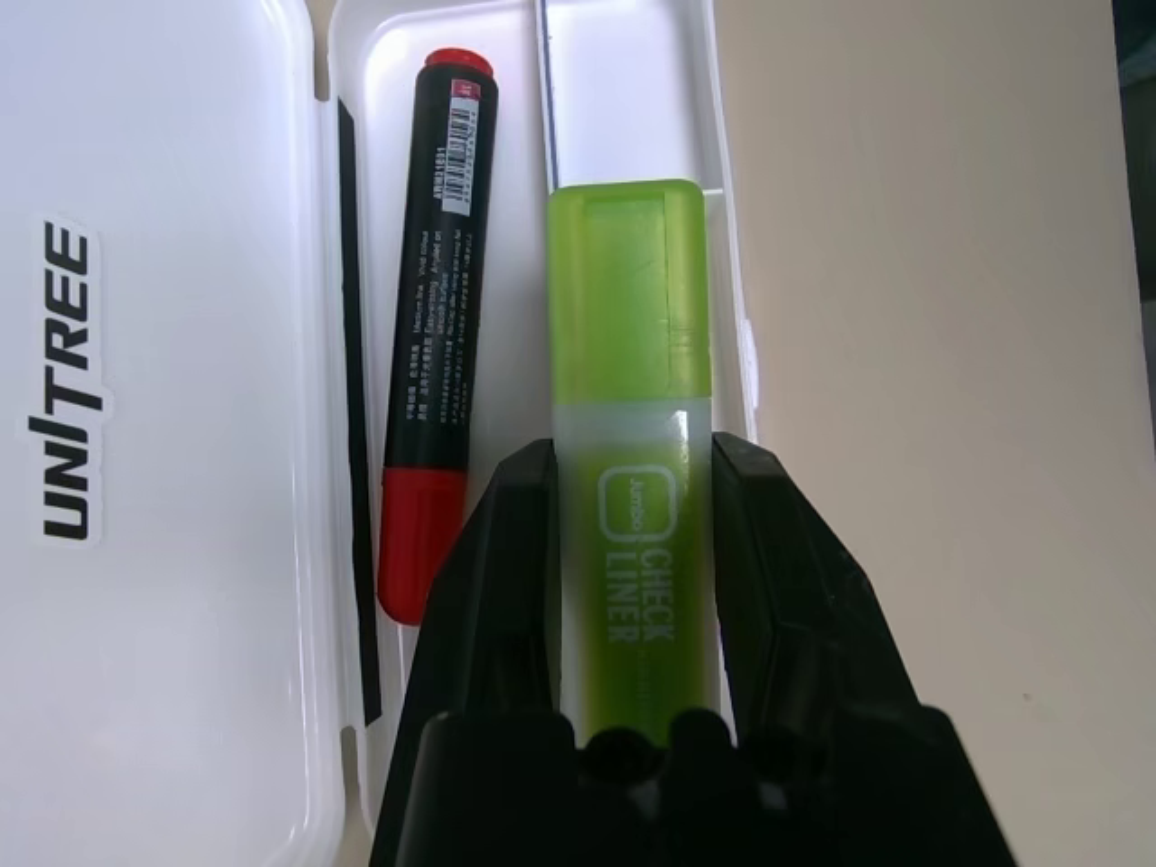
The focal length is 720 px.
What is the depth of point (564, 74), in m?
0.167
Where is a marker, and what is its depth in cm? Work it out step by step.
Pixel: (430, 344)
Edge pixels: (412, 624), (459, 50)
Apparent size = √((459 - 412)² + (624 - 50)²) = 576 px
Actual size ≈ 12.4 cm
Depth = focal length · actual size / apparent size = 720 · 12.4 / 576 = 15.5 cm
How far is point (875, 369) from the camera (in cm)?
16.0
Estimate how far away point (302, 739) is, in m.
0.142
